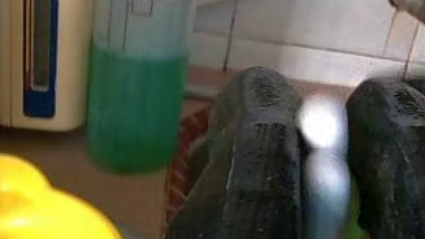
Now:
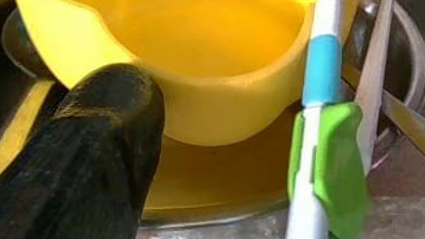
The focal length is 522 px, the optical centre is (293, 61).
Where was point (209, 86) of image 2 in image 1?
out of view
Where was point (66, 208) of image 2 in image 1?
on the gripper
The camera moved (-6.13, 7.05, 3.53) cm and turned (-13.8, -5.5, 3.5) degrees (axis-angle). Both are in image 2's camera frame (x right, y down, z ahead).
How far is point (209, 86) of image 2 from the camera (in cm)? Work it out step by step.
Same point in image 1: out of view, so can't triangulate
Estimated depth ≈ 10.4 cm
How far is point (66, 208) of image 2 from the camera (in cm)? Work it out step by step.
Same point in image 1: it moves with the camera, so can't triangulate
Estimated depth ≈ 6.1 cm
